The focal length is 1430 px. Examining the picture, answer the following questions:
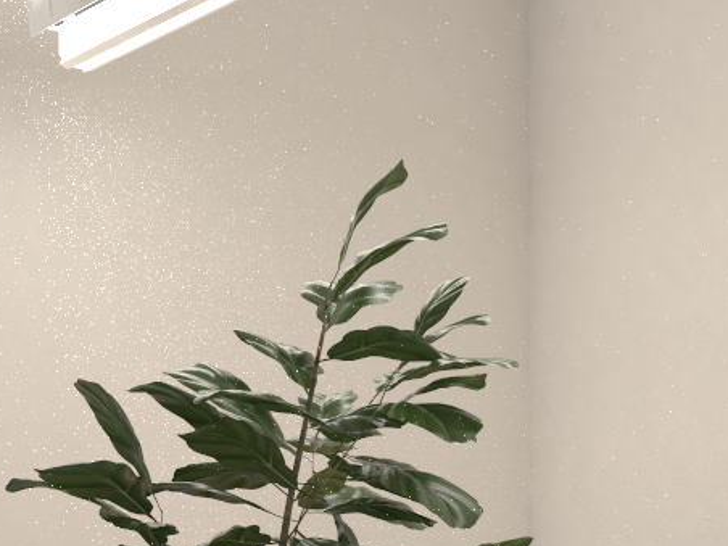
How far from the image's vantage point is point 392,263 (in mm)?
4030

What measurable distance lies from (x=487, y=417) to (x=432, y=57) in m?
1.05

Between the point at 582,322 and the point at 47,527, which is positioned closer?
the point at 47,527

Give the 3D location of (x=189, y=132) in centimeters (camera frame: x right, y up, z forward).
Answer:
(-43, 35, 372)

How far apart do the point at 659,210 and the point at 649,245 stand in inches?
4.0

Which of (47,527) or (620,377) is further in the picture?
(620,377)

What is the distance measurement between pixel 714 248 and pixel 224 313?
128 centimetres

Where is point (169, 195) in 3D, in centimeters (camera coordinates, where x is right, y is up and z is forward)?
(-48, 19, 367)

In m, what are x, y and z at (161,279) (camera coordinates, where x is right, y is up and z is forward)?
(-0.49, -0.02, 3.63)

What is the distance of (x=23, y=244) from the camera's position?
11.3 ft

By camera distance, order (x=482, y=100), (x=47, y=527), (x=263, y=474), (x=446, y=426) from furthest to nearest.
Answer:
(x=482, y=100)
(x=47, y=527)
(x=263, y=474)
(x=446, y=426)

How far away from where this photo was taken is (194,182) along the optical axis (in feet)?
12.2

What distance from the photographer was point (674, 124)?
3866mm

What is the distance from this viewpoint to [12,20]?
3.49 m

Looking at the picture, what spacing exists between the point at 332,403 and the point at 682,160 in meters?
2.62

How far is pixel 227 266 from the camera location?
12.3 feet

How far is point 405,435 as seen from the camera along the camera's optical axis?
157 inches

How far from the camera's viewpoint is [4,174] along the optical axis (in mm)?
3439

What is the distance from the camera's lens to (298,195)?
3882 millimetres

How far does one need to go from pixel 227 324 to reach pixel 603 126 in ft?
4.03

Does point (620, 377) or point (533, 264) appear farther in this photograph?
point (533, 264)

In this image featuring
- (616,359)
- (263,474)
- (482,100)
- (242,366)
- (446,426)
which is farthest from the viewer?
(482,100)

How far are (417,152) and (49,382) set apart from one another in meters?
1.27
